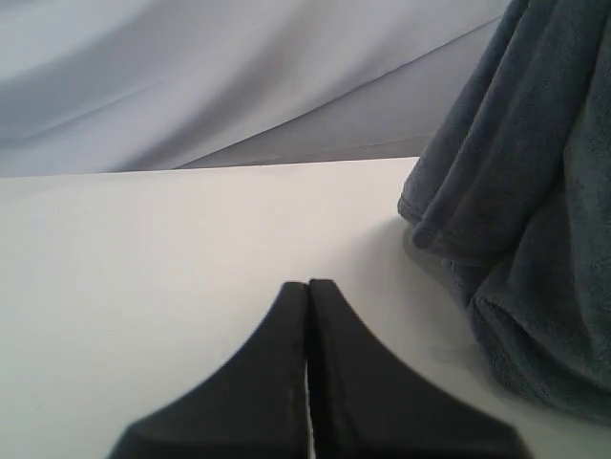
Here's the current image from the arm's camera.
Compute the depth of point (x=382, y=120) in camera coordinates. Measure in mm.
1055
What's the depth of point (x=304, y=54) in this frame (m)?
0.943
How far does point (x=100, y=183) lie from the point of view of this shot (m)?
0.593
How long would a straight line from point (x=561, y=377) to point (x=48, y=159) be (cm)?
94.7
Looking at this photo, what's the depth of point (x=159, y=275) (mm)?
434
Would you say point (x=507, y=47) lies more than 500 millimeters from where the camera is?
no
